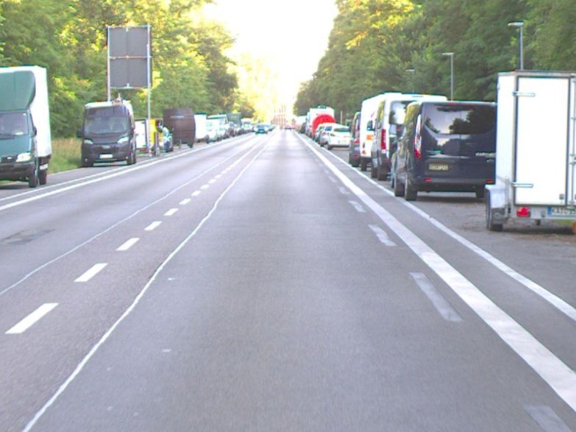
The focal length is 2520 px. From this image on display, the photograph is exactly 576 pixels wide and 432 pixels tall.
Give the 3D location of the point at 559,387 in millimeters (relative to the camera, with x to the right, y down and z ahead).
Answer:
(1591, 998, 14789)

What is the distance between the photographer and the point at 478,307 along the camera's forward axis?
21104 millimetres

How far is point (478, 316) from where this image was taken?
20344 millimetres

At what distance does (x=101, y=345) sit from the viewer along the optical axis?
17594mm

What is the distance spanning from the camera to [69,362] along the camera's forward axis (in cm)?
1621

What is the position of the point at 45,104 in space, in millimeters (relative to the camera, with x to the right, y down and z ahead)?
(-6540, -2979, 67910)

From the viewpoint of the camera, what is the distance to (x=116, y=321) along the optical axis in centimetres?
1974

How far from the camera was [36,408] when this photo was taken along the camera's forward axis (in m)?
13.7

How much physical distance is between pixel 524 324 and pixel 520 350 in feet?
7.66

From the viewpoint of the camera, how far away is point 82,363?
16.2 meters

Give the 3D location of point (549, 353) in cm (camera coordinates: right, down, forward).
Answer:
(178, 93, 1714)

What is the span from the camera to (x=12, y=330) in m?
19.1

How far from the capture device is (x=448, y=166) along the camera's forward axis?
162 feet
